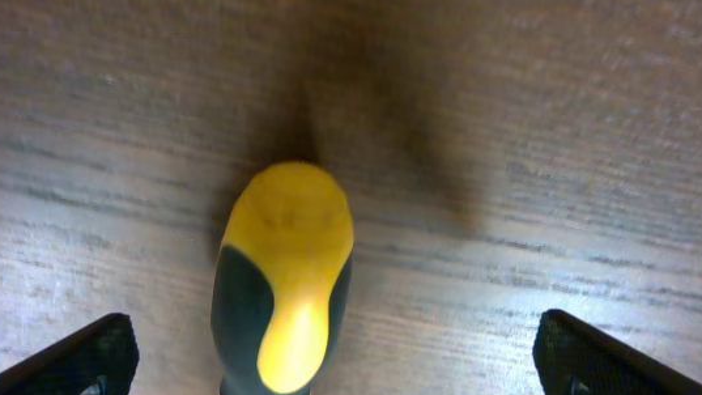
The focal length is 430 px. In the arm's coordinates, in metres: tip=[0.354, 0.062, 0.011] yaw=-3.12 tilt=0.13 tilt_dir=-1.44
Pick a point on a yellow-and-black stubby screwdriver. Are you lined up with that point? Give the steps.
Yellow-and-black stubby screwdriver: at (283, 270)
Spot straight below the gripper: (334, 334)
Error right in the image ~ -0.010 m
Error up in the image ~ 0.021 m
Image right, in the arm's axes = (cos(yaw), sin(yaw)) = (cos(-3.12), sin(-3.12)) = (-1.000, -0.022)
Image up, in the arm's axes = (-sin(yaw), cos(yaw)) = (0.022, -1.000)
Move = error right * image right + error up * image up = -0.010 * (-1.000, -0.022) + 0.021 * (0.022, -1.000) = (0.010, -0.021) m
Target = tip + move = (0.354, 0.062) + (0.010, -0.021) = (0.364, 0.041) m
Length of the move = sqrt(0.010**2 + (-0.021)**2) = 0.023 m
Lined up (within 0.02 m)? 0.023 >= 0.02, so no
